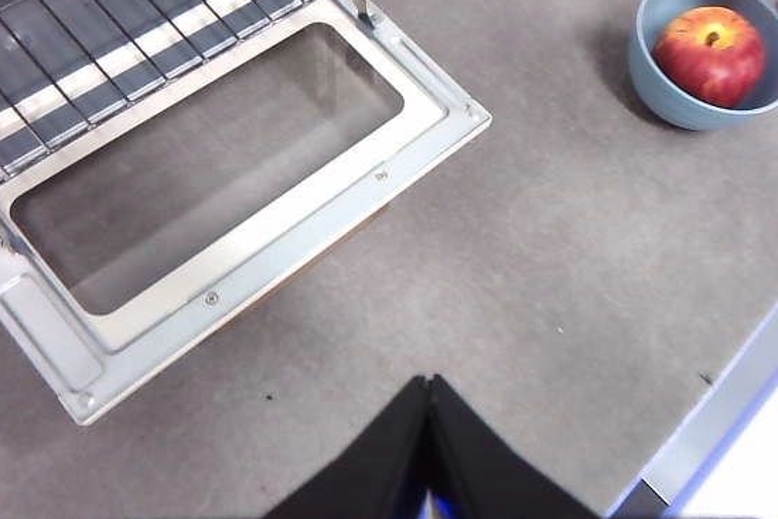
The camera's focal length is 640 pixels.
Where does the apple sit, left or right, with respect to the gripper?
right
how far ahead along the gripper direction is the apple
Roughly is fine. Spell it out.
thirty-five centimetres
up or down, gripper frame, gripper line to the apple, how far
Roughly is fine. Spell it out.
six centimetres up
